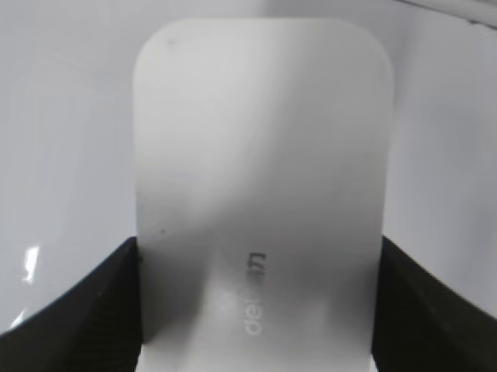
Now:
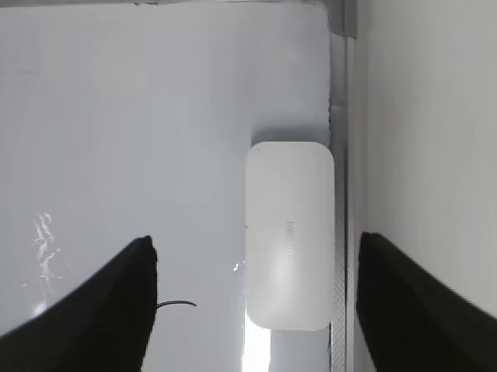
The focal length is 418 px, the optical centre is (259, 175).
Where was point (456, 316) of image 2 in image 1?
on the gripper
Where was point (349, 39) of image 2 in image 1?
out of view
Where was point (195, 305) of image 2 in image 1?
out of view
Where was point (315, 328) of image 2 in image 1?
out of view
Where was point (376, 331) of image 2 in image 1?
on the gripper
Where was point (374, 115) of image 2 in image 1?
out of view
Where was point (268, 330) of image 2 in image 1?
out of view
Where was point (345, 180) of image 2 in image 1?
out of view
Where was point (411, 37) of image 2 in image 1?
out of view
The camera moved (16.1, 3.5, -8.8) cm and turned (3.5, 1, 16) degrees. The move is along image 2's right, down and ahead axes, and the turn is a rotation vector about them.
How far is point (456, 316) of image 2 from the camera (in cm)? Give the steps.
In image 1: it moves with the camera, so can't triangulate
Estimated depth ≈ 7.8 cm
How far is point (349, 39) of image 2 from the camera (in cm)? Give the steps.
In image 1: out of view, so can't triangulate
Estimated depth ≈ 30.7 cm
